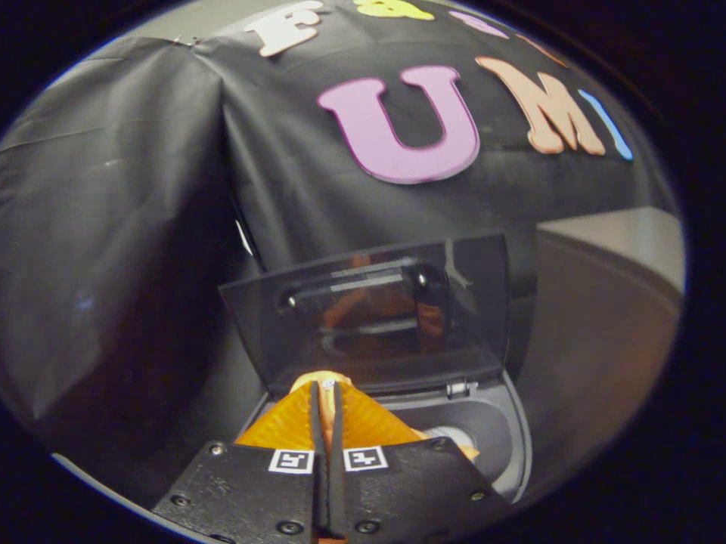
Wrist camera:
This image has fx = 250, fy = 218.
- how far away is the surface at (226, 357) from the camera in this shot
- 37.7 centimeters
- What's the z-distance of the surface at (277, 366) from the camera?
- 30.1 centimeters
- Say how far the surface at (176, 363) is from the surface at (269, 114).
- 60.0 centimeters
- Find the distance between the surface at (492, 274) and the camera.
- 24.5 centimeters
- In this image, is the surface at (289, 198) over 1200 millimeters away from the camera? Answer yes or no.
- no
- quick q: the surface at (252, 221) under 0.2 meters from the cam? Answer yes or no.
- no
